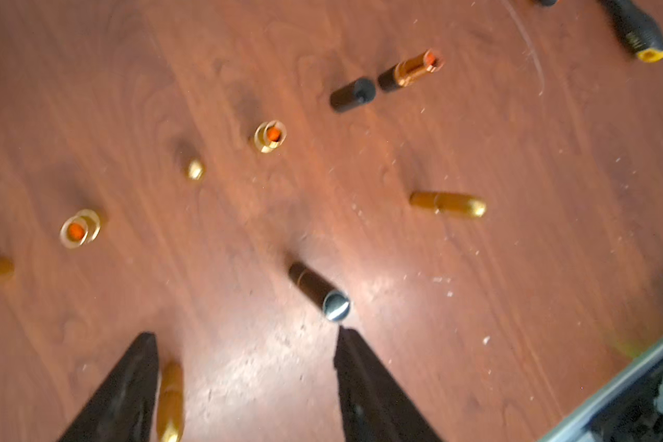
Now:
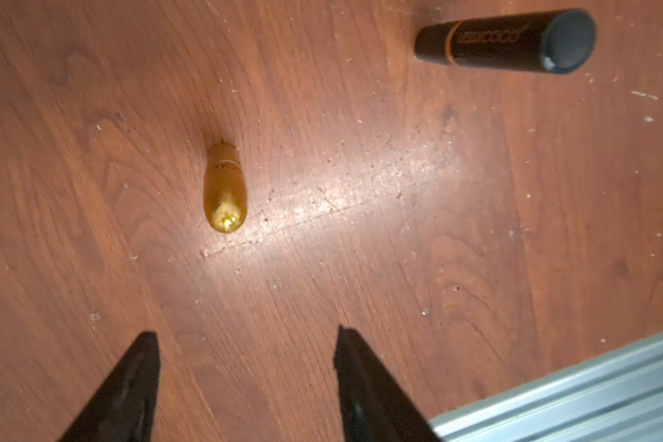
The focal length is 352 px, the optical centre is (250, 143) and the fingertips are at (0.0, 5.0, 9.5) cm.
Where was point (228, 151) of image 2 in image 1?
[174, 371]
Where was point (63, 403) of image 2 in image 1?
out of view
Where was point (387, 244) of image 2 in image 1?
[299, 418]
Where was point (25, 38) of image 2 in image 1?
[37, 317]
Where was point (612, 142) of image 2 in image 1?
[433, 313]
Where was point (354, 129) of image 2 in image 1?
[260, 336]
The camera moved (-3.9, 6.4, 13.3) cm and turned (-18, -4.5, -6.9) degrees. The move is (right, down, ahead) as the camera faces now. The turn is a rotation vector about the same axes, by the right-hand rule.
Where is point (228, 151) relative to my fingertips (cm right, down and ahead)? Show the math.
In image 1: (174, 371)
Lens distortion: small, but non-square pixels can throw off triangulation
Depth ≈ 18.6 cm
Right of the camera = (x - centre x) * depth / focal length = (228 - 250) * 18.6 / 352 = -1.2 cm
Down from the camera = (y - centre y) * depth / focal length = (151 - 143) * 18.6 / 352 = 0.4 cm
From the fingertips = (right, down, depth) - fingertips = (-1.2, 0.4, 18.6) - (0.0, 5.0, 9.5) = (-1.2, -4.6, 9.1) cm
Between the fingers? no
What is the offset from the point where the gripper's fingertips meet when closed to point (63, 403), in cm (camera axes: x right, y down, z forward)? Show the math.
In image 1: out of view, so can't triangulate
Depth ≈ 23.2 cm
Right of the camera ≈ -12.3 cm
Down from the camera ≈ 16.1 cm
From the fingertips = (right, down, depth) - fingertips = (-12.3, 16.1, 23.2) - (0.0, 5.0, 9.5) = (-12.3, 11.1, 13.7) cm
Between the fingers? no
